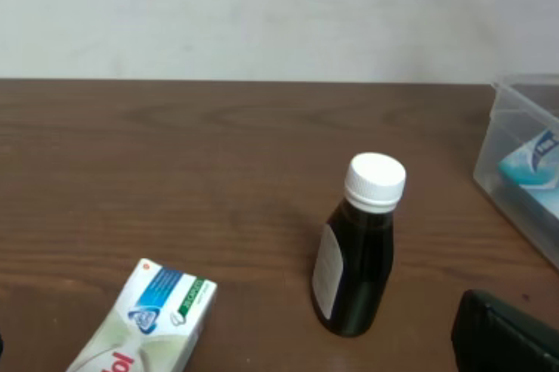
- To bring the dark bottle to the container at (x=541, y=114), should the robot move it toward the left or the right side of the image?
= right
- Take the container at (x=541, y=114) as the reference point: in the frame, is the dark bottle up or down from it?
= down
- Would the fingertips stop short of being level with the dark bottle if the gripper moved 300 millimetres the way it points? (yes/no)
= No.
